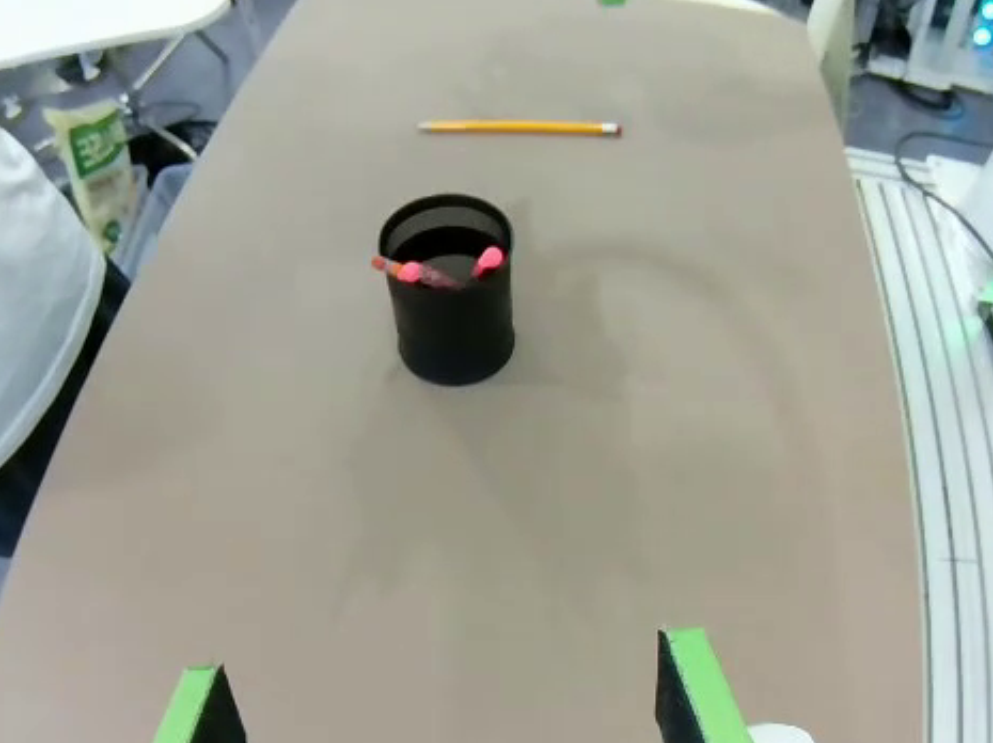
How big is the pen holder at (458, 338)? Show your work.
True size ≈ 12.5 cm
Edge pixels: (444, 195), (448, 385)
Apparent size = √((448 − 444)² + (385 − 195)²) = 190 px
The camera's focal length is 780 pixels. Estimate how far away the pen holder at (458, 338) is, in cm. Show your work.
Distance = focal length × true size ÷ apparent size = 780 × 12.5 ÷ 190 = 51.3 cm
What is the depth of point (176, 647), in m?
0.452
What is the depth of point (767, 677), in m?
0.409
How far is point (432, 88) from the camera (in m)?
0.698
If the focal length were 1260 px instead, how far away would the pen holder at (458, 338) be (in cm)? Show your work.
Distance = focal length × true size ÷ apparent size = 1260 × 12.5 ÷ 190 = 82.9 cm
